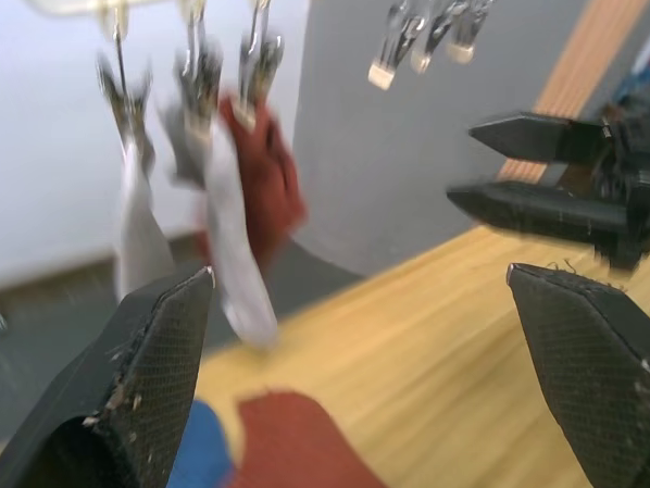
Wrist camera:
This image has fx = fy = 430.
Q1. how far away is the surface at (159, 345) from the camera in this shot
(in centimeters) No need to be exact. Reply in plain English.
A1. 7 centimetres, roughly.

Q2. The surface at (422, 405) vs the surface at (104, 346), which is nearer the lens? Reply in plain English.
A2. The surface at (104, 346) is closer.

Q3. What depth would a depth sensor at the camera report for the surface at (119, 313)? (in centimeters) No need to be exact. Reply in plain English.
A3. Its depth is about 7 centimetres.

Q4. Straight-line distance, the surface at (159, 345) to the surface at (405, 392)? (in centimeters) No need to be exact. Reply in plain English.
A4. Best guess: 28 centimetres.

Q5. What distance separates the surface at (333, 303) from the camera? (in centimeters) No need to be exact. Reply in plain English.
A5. Close to 37 centimetres.

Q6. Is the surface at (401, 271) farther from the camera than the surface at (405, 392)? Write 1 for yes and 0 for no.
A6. 1

